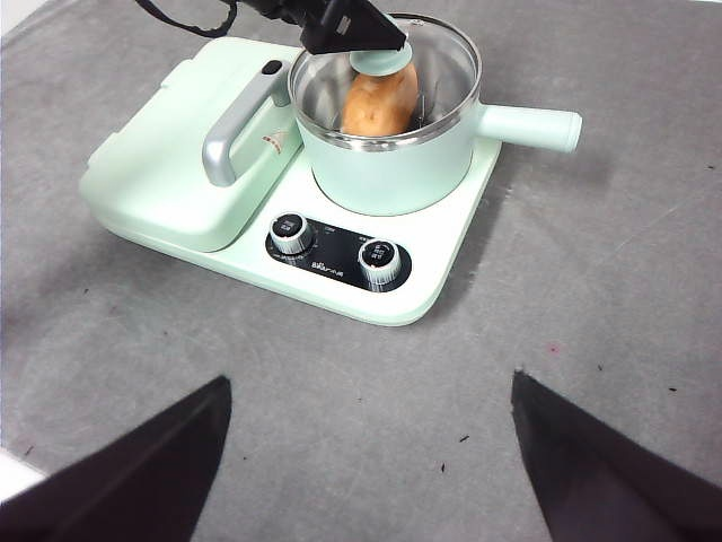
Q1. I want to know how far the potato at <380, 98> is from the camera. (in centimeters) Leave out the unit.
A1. 42.3

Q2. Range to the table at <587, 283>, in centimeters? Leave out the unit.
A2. 44.9

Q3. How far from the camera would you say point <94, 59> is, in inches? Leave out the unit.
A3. 29.6

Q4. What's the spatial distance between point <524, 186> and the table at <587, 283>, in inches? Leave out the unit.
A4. 4.9

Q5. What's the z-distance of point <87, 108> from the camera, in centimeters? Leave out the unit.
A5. 68.5

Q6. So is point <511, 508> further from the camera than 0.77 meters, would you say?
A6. nope

